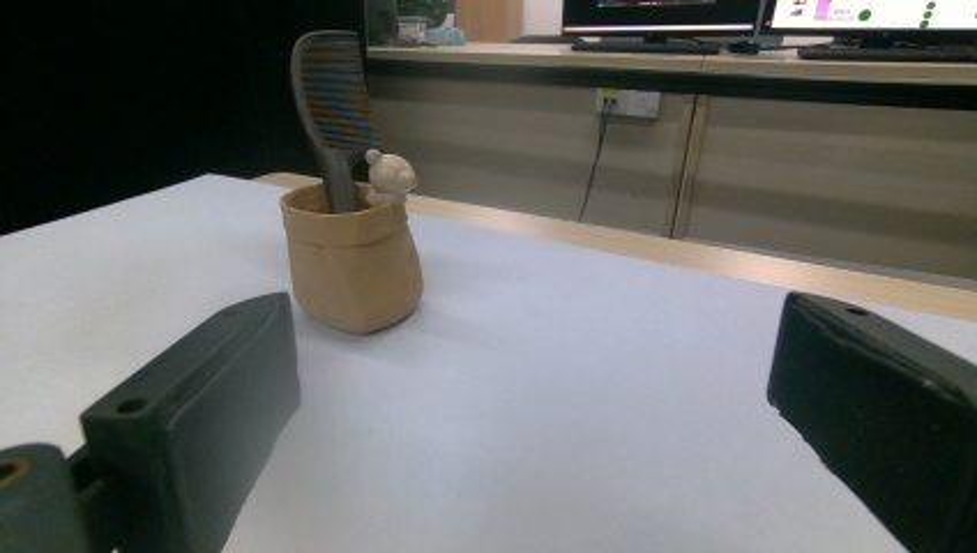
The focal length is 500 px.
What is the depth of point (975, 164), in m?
1.085
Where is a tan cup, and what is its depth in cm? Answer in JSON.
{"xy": [358, 282], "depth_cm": 29.5}
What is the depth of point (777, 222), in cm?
132.4
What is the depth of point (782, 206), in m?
1.302
